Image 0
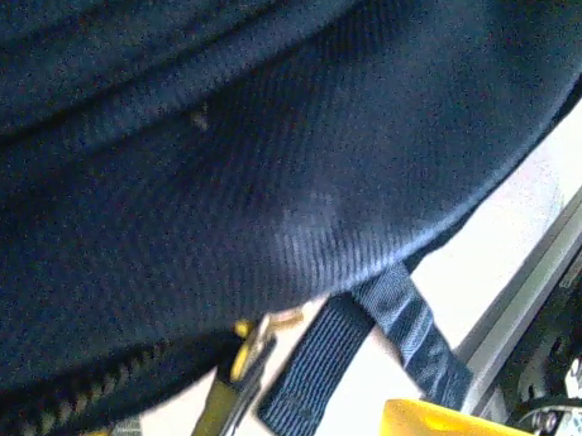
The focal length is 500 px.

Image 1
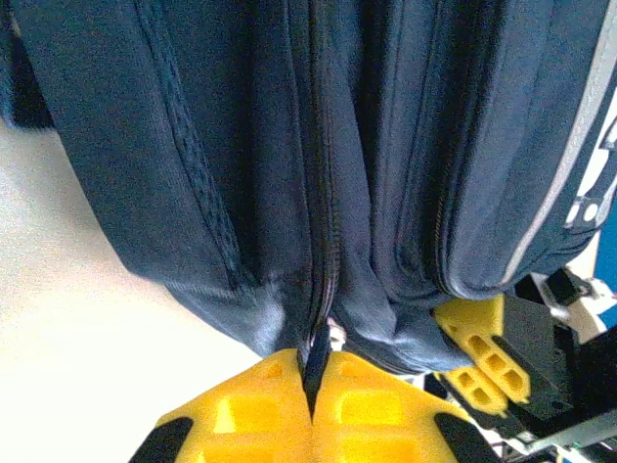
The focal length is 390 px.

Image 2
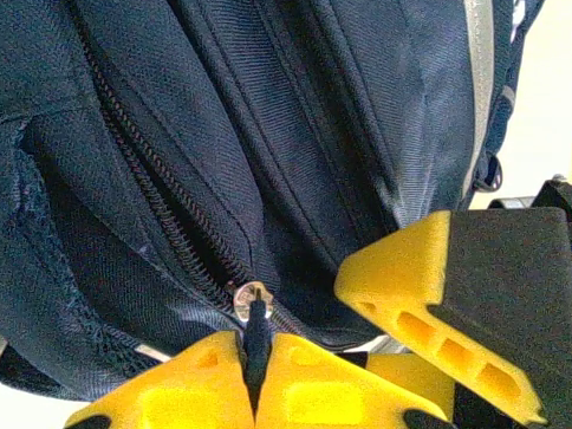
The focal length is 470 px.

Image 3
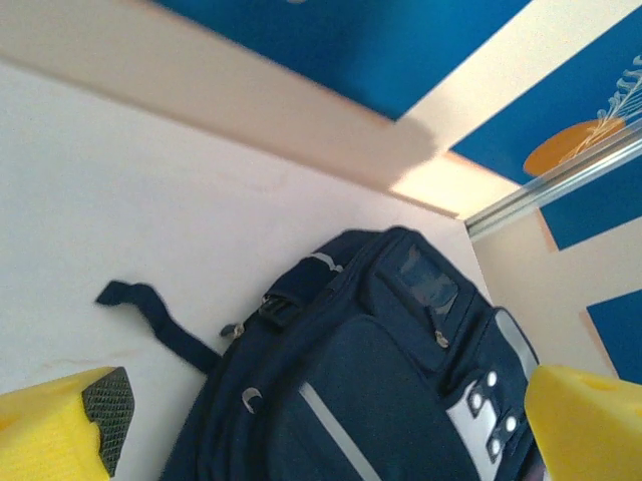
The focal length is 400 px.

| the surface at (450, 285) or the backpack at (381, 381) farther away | the surface at (450, 285) |
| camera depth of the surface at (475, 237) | 87.0 centimeters |
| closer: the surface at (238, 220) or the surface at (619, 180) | the surface at (238, 220) |
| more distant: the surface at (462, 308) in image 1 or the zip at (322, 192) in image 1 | the surface at (462, 308) in image 1 |
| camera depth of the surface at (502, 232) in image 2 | 13.7 centimeters |
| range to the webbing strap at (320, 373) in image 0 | 16.5 centimeters |
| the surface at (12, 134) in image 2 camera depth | 9.9 centimeters |
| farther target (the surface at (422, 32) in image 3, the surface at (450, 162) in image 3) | the surface at (450, 162) in image 3 |
